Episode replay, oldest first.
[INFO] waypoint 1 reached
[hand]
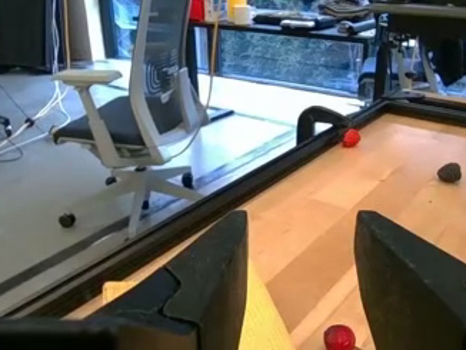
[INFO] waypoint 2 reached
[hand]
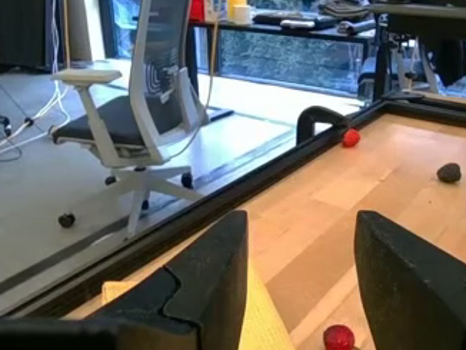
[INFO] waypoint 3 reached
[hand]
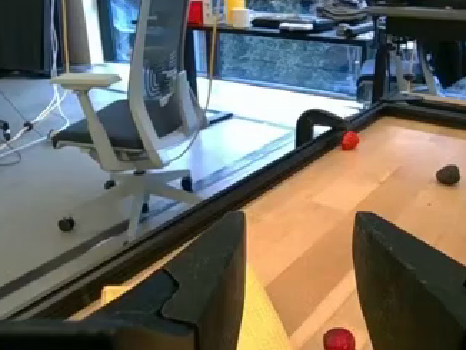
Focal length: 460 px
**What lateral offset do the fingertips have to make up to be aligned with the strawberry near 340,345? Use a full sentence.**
The side offset from the fingertips to the strawberry near 340,345 works out to 4.4 centimeters right.

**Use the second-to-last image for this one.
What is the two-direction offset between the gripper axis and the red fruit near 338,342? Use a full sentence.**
For a straight-on approach to the red fruit near 338,342, shift the end effector 4.2 centimeters right and 17.2 centimeters down.

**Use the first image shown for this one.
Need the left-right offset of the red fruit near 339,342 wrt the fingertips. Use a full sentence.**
The arm's lateral step to align the jaws with the red fruit near 339,342 is 4.3 centimeters right.

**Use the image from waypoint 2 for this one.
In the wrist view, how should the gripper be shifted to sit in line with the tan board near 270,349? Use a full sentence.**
Pointing the fingers straight at the tan board near 270,349 calls for a shift of 0.4 centimeters left and 16.9 centimeters down.

